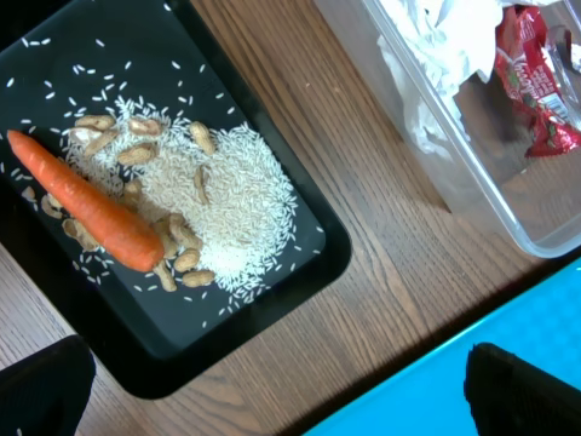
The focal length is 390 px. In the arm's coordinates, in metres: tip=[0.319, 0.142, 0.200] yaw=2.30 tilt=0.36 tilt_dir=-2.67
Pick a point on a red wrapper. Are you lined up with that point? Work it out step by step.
Red wrapper: pixel (523, 62)
Where the gripper would land: (255, 235)
Gap right in the picture ≈ 0.172 m
Gap up in the picture ≈ 0.119 m
Picture right, in the arm's axes = (cos(yaw), sin(yaw)) = (cos(2.30), sin(2.30)) = (-0.666, 0.746)
Picture up, in the arm's axes = (-sin(yaw), cos(yaw)) = (-0.746, -0.666)
Move = gap right * picture right + gap up * picture up = 0.172 * (-0.666, 0.746) + 0.119 * (-0.746, -0.666) = (-0.203, 0.049) m
Goal = tip + move = (0.319, 0.142) + (-0.203, 0.049) = (0.116, 0.191) m
Length of the move = sqrt((-0.203)^2 + 0.049^2) = 0.209 m
Lined up (within 0.02 m)? 0.209 >= 0.02, so no
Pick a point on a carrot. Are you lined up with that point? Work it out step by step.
Carrot: pixel (116, 228)
Where the gripper would land: (255, 235)
Gap right in the picture ≈ -0.093 m
Gap up in the picture ≈ 0.008 m
Picture right, in the arm's axes = (cos(yaw), sin(yaw)) = (cos(2.30), sin(2.30)) = (-0.666, 0.746)
Picture up, in the arm's axes = (-sin(yaw), cos(yaw)) = (-0.746, -0.666)
Move = gap right * picture right + gap up * picture up = -0.093 * (-0.666, 0.746) + 0.008 * (-0.746, -0.666) = (0.056, -0.075) m
Goal = tip + move = (0.319, 0.142) + (0.056, -0.075) = (0.375, 0.067) m
Length of the move = sqrt(0.056^2 + (-0.075)^2) = 0.094 m
Lined up (within 0.02 m)? 0.094 >= 0.02, so no
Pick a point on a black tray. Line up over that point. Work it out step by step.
Black tray: pixel (108, 314)
Where the gripper would land: (255, 235)
Gap right in the picture ≈ -0.111 m
Gap up in the picture ≈ -0.060 m
Picture right, in the arm's axes = (cos(yaw), sin(yaw)) = (cos(2.30), sin(2.30)) = (-0.666, 0.746)
Picture up, in the arm's axes = (-sin(yaw), cos(yaw)) = (-0.746, -0.666)
Move = gap right * picture right + gap up * picture up = -0.111 * (-0.666, 0.746) + (-0.060) * (-0.746, -0.666) = (0.119, -0.043) m
Goal = tip + move = (0.319, 0.142) + (0.119, -0.043) = (0.438, 0.099) m
Length of the move = sqrt(0.119^2 + (-0.043)^2) = 0.127 m
Lined up before moving (within 0.02 m)? 0.127 >= 0.02, so no
